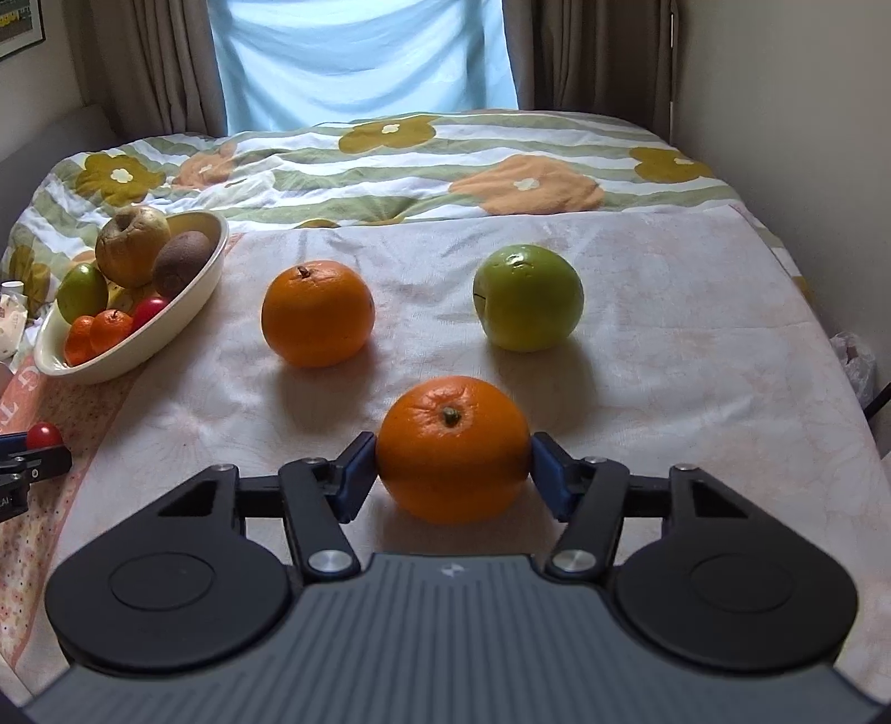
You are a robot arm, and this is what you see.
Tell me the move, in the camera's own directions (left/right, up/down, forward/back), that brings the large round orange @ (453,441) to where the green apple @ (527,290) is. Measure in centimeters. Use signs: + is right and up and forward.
3.4, 5.3, 6.5
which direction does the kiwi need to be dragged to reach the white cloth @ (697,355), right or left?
right
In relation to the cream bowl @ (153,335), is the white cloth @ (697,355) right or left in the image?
right
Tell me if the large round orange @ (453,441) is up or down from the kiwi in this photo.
down
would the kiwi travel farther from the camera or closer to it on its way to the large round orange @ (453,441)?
closer
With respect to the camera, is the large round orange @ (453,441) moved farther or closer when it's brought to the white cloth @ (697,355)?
farther
